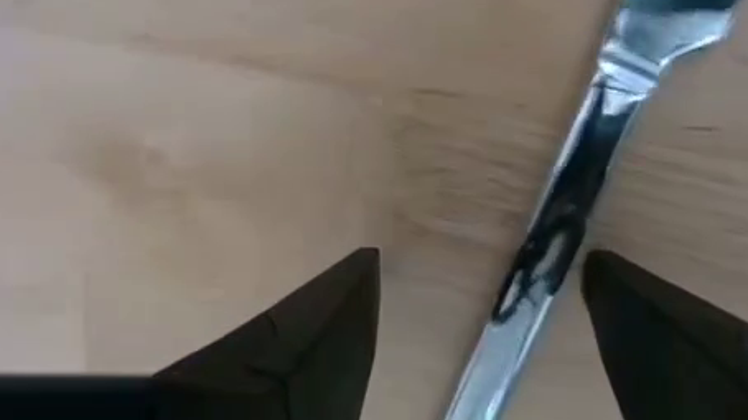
Gripper-to-silver knife at pixel (569, 213) alignment offset, please. (Unit: centimeters)
Right 1.5 cm; up 1.2 cm
